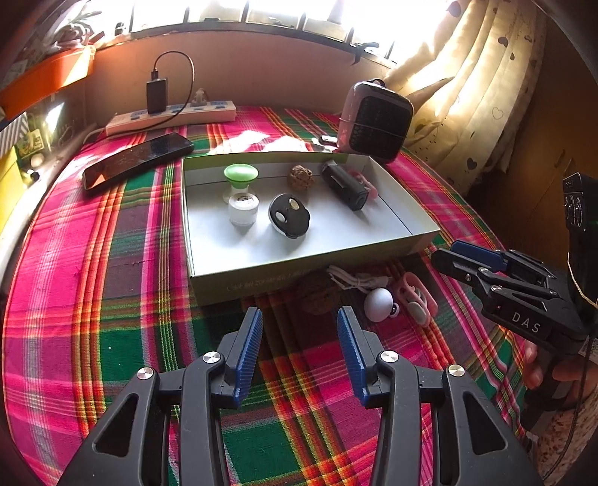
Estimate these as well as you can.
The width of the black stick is 0.030 meters.
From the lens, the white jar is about 0.187 meters away.
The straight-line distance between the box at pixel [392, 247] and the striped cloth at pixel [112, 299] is 0.232 meters.
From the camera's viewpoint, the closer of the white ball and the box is the white ball.
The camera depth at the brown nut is 0.232 meters.
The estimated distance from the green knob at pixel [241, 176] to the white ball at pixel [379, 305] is 0.159 meters.
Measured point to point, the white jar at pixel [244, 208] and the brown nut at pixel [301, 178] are 0.078 meters apart.
